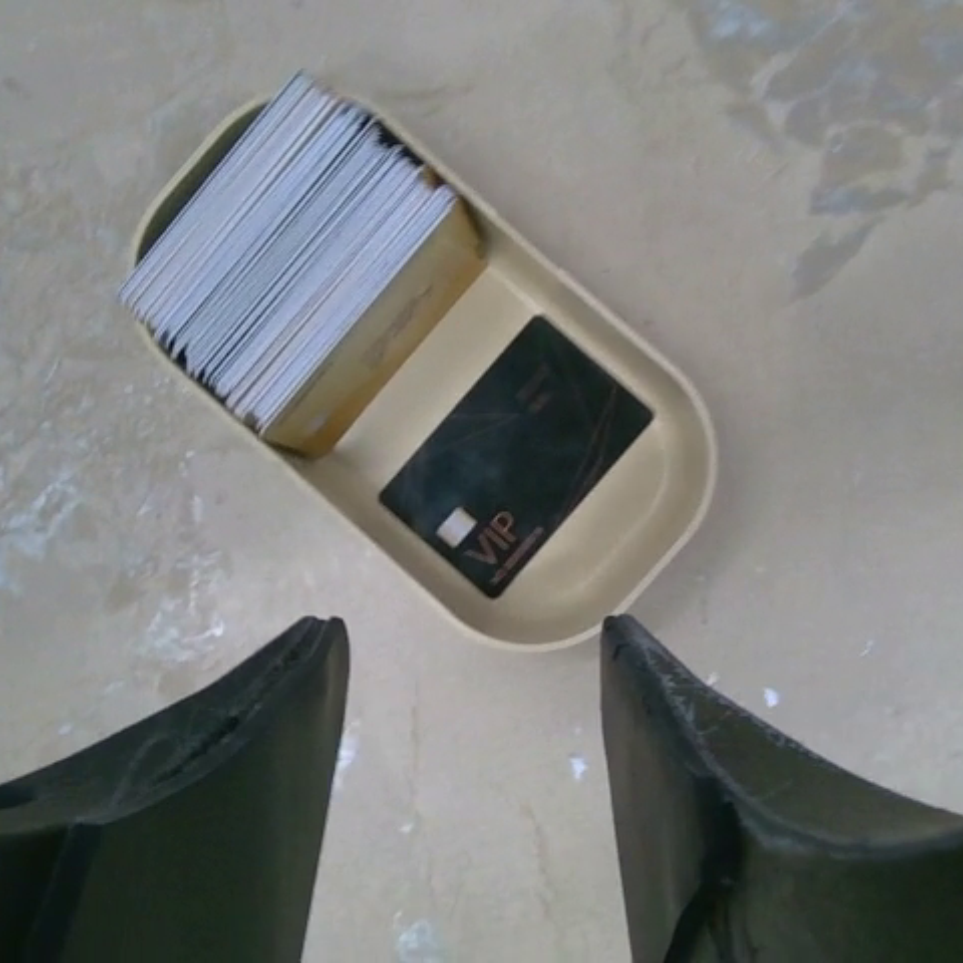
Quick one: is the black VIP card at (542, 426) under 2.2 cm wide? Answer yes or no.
no
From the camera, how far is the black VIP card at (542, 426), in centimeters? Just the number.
29.6
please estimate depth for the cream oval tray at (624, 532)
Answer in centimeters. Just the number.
30.0
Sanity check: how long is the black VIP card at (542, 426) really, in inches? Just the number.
3.3
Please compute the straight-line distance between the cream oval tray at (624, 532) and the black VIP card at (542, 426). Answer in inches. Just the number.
1.8
